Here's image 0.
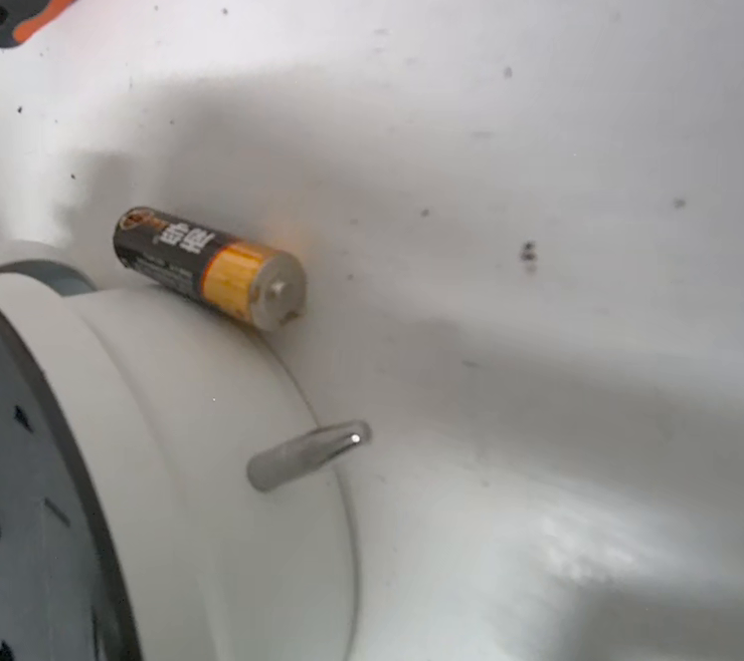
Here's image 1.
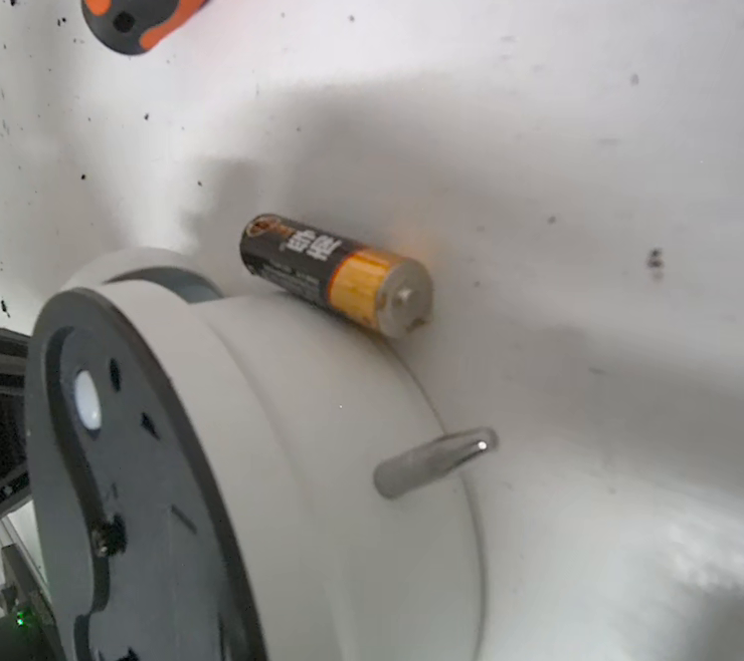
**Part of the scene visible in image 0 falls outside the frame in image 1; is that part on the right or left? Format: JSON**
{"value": "right"}

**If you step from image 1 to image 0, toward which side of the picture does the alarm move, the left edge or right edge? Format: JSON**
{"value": "left edge"}

